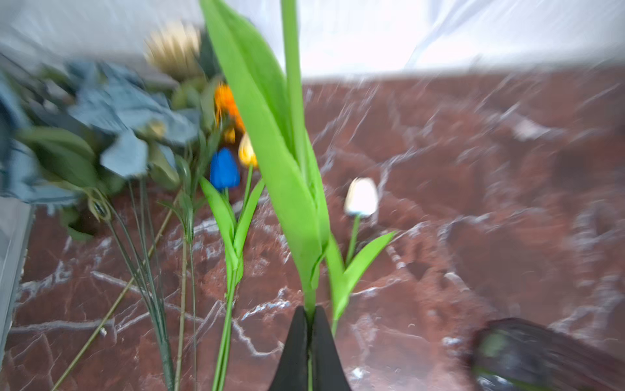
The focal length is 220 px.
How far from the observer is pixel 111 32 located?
0.28m

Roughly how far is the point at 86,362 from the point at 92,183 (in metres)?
0.18

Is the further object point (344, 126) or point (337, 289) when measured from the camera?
point (344, 126)

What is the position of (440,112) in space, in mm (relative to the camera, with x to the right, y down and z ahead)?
(194, -115, 328)

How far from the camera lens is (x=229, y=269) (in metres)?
0.25

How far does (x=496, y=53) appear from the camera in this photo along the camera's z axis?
1.238 ft

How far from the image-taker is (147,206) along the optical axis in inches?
10.67

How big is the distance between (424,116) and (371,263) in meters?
0.22

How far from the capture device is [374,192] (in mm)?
265

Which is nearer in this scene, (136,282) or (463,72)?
(136,282)

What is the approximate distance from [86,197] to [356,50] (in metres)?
0.39

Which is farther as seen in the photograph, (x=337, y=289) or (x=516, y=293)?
(x=516, y=293)

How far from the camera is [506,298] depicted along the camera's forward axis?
26.5cm

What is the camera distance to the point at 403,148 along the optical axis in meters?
0.31

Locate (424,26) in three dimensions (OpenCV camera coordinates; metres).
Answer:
(0.167, -0.231, 0.322)

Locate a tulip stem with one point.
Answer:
[294,101]

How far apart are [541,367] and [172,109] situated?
18.52 inches

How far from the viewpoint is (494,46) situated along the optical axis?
1.201 ft
